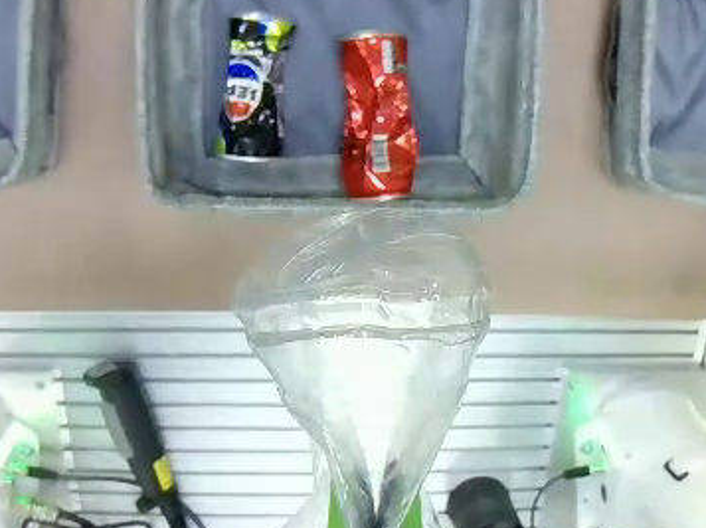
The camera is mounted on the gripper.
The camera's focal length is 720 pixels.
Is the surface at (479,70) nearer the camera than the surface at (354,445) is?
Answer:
Nope
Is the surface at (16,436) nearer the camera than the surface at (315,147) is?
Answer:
Nope
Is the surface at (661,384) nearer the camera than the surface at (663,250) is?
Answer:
Nope
